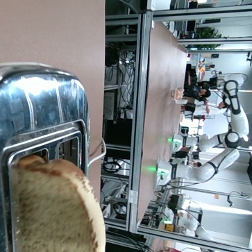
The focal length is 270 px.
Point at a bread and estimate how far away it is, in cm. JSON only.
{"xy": [57, 230], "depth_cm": 18.3}
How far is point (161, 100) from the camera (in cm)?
184.7
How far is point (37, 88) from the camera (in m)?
0.173
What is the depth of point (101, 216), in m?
0.188
